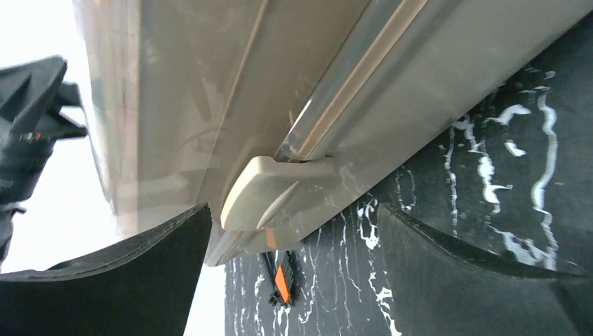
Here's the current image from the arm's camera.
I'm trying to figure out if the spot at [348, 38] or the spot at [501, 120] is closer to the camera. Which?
The spot at [348, 38].
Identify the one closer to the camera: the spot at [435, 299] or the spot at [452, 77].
The spot at [435, 299].
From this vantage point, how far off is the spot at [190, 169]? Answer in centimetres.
18.2 cm.
